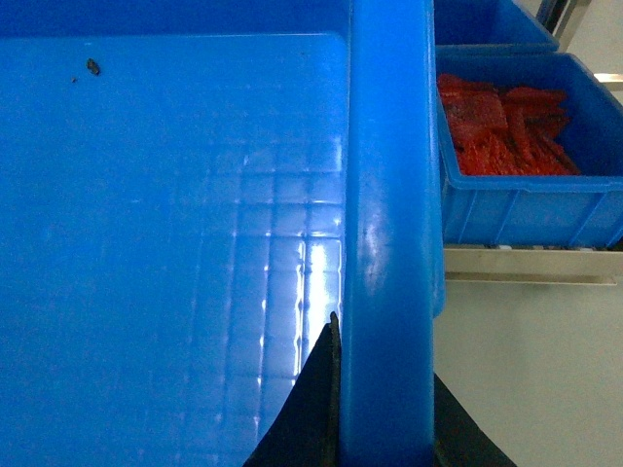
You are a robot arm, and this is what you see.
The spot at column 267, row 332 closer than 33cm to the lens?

Yes

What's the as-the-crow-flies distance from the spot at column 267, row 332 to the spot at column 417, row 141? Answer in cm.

It's about 16.9cm.

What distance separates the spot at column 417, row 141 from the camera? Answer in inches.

Looks like 3.0in.

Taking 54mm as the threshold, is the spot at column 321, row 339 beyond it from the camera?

Yes

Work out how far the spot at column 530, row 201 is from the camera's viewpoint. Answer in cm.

Roughly 67.0cm from the viewpoint.

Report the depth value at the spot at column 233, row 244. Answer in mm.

Looks like 240mm.

